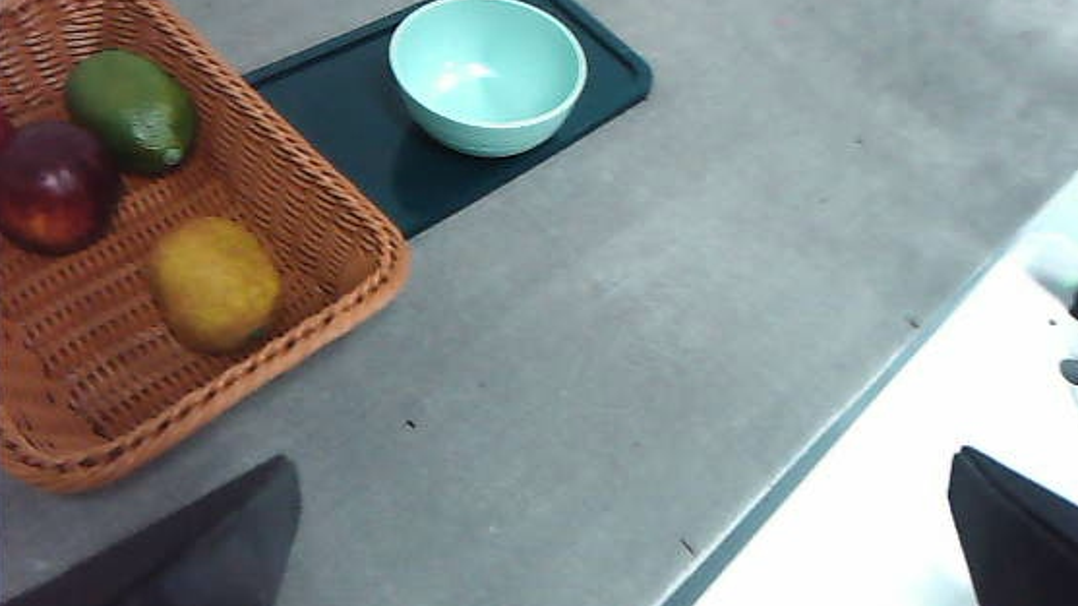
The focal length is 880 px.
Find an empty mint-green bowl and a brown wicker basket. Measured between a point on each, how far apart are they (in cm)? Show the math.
Empty mint-green bowl: at (488, 70), depth ~ 61.0 cm
Brown wicker basket: at (326, 196), depth ~ 46.3 cm
Offset across the image ~ 11.7 cm
Depth offset = 61.0 - 46.3 = 14.7 cm
Straight-line distance = sqrt(offset across the image**2 + depth offset**2) = sqrt(11.7**2 + 14.7**2) = 18.8 cm
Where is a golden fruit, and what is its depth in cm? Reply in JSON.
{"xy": [217, 285], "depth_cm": 42.6}
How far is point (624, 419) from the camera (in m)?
0.488
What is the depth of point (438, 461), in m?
0.453
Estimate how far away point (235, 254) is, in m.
0.436
